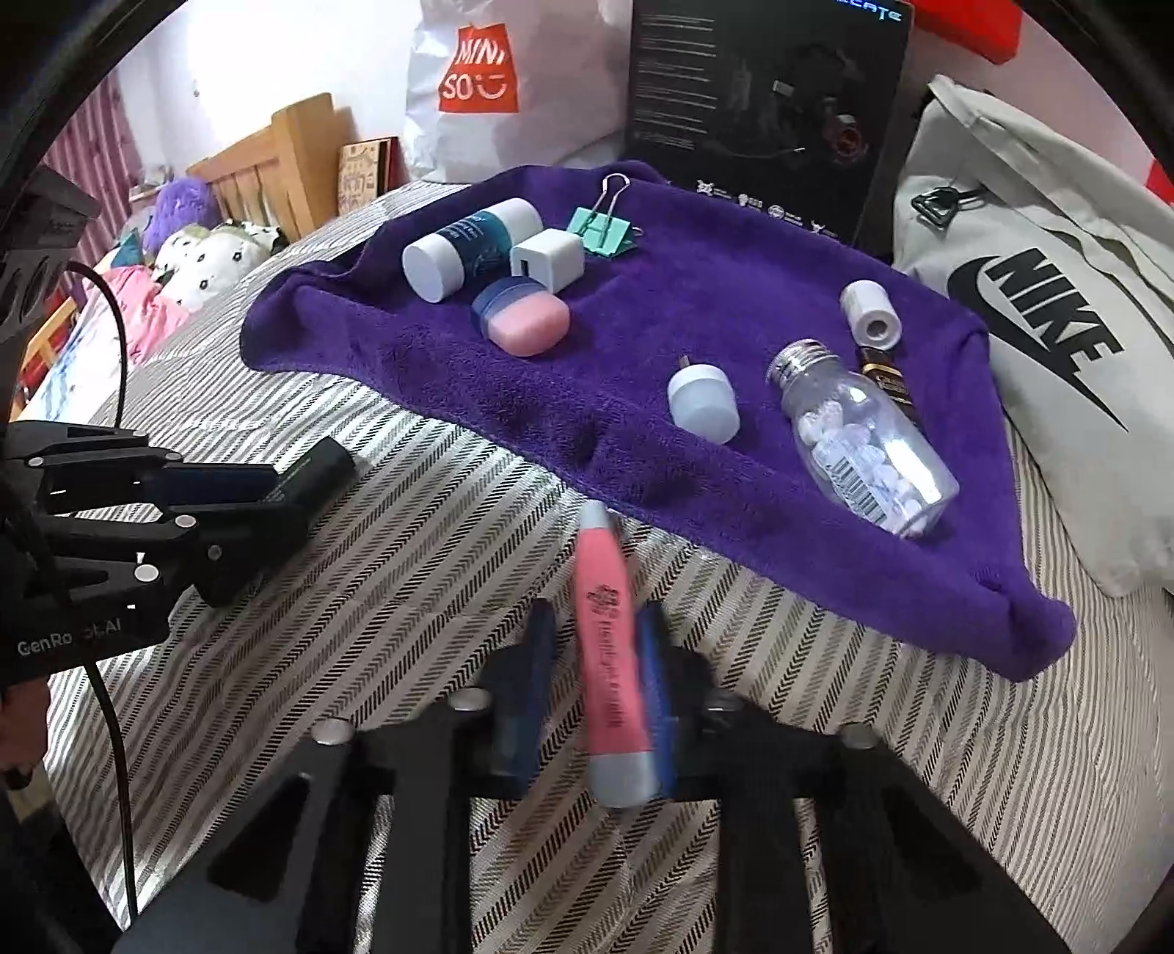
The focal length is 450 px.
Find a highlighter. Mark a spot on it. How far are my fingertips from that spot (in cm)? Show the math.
Where the fingertips would meet: at (600, 623), depth ≈ 12.9 cm
Highlighter: at (621, 763), depth ≈ 9.6 cm
Forward = object depth - fingertip depth = 9.6 - 12.9 = -3.3 cm
Right of the fingertips ≈ 0.5 cm
Down from the fingertips ≈ 2.8 cm
Straight-line distance = √(forward² + right² + down²) = √((-3.3)² + 0.5² + 2.8²) = 4.4 cm
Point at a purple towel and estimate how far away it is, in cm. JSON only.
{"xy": [719, 282], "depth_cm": 22.8}
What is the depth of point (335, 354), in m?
0.179
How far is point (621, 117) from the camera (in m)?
0.291
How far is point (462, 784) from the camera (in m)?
0.060
